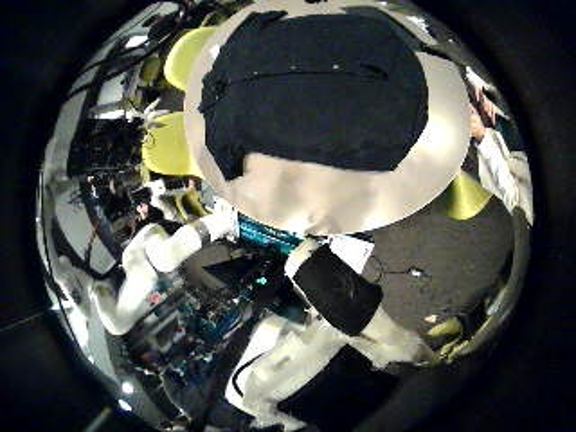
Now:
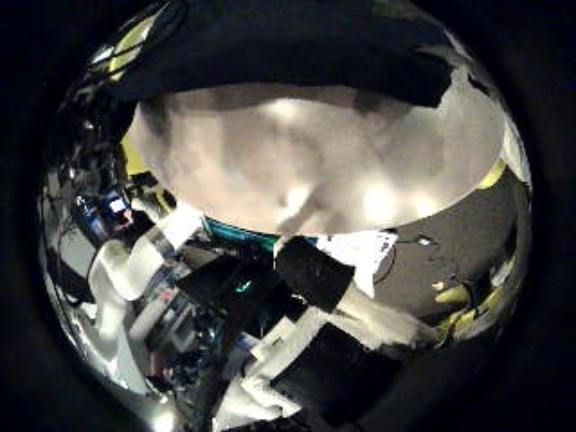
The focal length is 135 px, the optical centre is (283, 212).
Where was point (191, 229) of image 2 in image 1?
[225, 229]
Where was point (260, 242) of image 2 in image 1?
[278, 245]
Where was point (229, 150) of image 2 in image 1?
[283, 182]
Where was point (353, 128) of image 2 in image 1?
[344, 183]
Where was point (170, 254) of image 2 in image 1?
[205, 244]
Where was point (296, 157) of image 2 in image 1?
[317, 192]
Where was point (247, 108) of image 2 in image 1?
[298, 165]
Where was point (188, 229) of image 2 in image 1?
[223, 228]
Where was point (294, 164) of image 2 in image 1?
[316, 195]
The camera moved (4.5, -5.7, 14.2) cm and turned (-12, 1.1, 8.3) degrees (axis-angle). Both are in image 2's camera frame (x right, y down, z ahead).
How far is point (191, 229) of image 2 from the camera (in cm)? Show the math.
In image 1: (225, 229)
Lens distortion: too large to triangulate
Depth by eye ~ 35.0 cm
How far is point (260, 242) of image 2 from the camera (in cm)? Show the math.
In image 1: (278, 245)
Lens distortion: small
Corrected for the turn = (278, 245) rotated by (12, -1.1, -8.3) degrees = (278, 217)
Disparity in y = 217 - 242 = -25 px
Pixels from centre = 217 - 212 = 5 px
Depth = (focal length * move down - pixels from centre * move ahead) / disparity = (135 * (-5.7) - 5 * 14.2) / (-25) = (-769.5 - 71) / (-25) = -840.5 / (-25) = 33.6 cm
